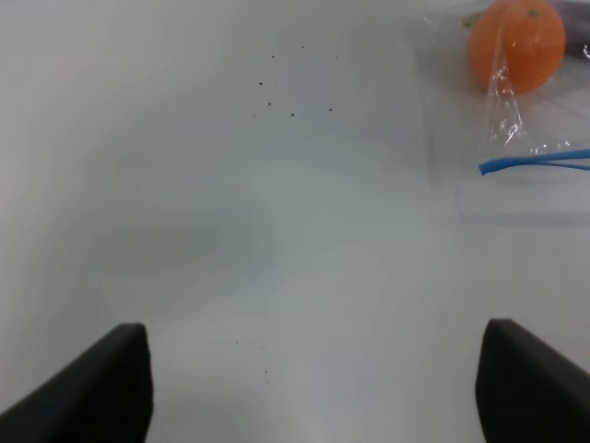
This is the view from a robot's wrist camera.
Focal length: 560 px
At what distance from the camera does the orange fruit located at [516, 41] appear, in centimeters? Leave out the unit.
32.8
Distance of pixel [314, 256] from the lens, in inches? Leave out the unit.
12.7
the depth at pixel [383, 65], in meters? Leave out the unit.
0.366
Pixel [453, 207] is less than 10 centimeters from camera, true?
No.
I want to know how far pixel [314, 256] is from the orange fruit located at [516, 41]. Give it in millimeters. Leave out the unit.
170
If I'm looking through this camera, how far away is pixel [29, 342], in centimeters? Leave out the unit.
30.8
